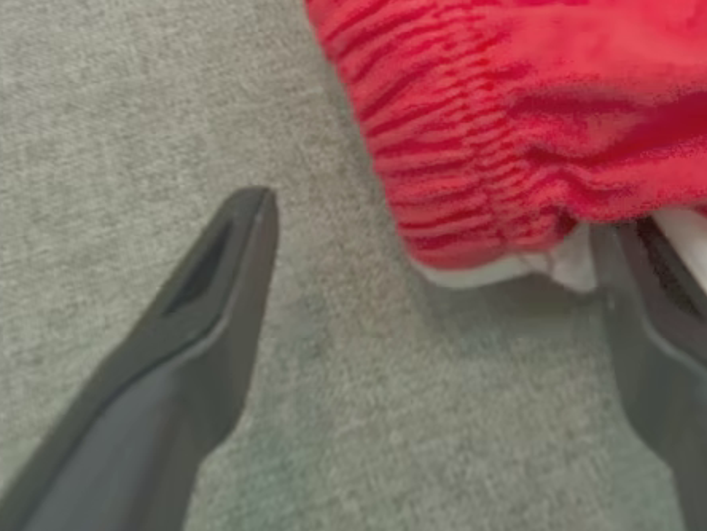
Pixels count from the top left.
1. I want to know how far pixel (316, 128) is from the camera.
13.7 cm.
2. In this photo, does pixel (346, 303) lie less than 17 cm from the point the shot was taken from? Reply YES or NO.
YES.
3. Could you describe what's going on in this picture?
A bright red piece of fabric with a gathered edge and some white material under it lies on a grey woven surface. Two dark gripper fingers reach in from the bottom, and the one on the right is up against the fabric.
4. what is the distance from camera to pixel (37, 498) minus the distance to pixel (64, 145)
-7.1 cm.
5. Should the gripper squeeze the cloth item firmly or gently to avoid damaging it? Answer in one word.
Gently
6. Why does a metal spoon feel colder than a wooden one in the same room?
Metal conducts heat away from your hand faster than wood does, so it feels colder even at the same temperature.
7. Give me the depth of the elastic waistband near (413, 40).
9.6 cm.
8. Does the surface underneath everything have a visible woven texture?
Yes, a woven texture is visible across the surface.
